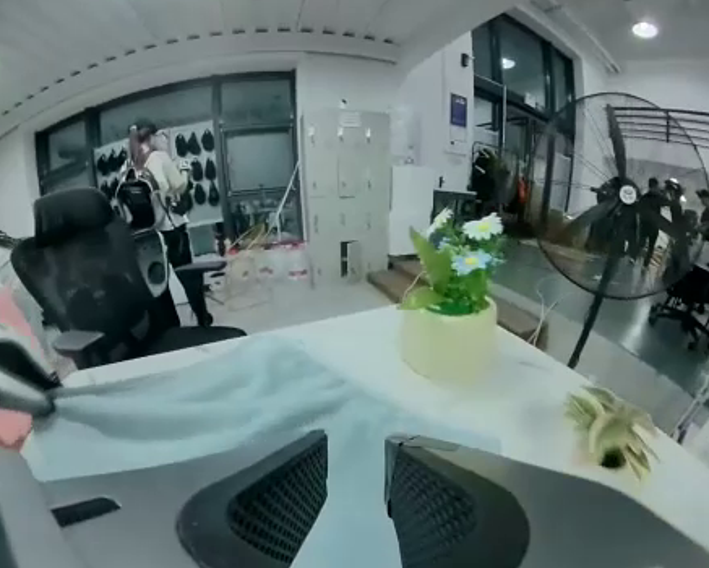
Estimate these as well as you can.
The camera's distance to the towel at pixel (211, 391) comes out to 24.1 cm.
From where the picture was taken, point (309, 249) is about 256.6 cm away.
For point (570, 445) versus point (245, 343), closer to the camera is point (570, 445).
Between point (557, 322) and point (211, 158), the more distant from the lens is point (211, 158).
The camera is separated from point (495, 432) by 18.3 cm.
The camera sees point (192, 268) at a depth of 90.3 cm.
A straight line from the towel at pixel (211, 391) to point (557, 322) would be 192.8 cm long.
